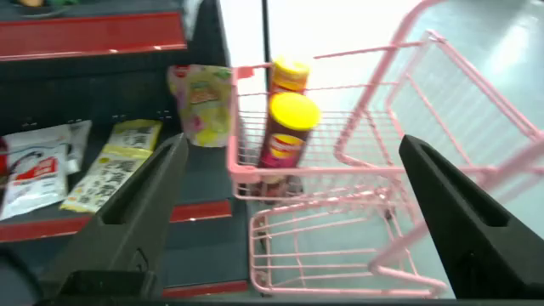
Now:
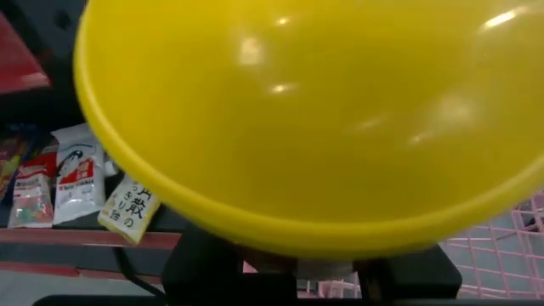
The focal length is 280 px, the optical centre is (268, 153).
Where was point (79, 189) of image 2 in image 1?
[39, 183]
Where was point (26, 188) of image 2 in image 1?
out of view
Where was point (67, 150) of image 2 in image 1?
[23, 151]
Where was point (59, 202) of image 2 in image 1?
[12, 197]
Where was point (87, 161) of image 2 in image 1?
[49, 159]
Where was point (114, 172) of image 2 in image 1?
[77, 169]
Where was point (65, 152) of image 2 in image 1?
[19, 153]
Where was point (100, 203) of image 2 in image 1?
[64, 194]
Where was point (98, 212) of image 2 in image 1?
[61, 202]
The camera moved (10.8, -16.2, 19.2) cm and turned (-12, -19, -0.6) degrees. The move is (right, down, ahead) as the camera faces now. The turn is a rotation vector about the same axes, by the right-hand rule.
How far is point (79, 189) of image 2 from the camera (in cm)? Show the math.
In image 1: (39, 183)
Lens distortion: small
With the camera's turn undone = (39, 183) rotated by (12, 19, 0.6) degrees = (165, 122)
Shift in x = 165 - 79 = 86 px
Pixels from centre = 165 - 268 = -103 px
Depth = (focal length * move right - pixels from centre * move ahead) / shift = (280 * 10.8 - (-103) * 19.2) / 86 = (3024 - (-1977.6)) / 86 = 5001.6 / 86 = 58.2 cm
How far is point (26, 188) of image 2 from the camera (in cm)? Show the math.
In image 1: out of view, so can't triangulate
Depth by eye: about 62.8 cm
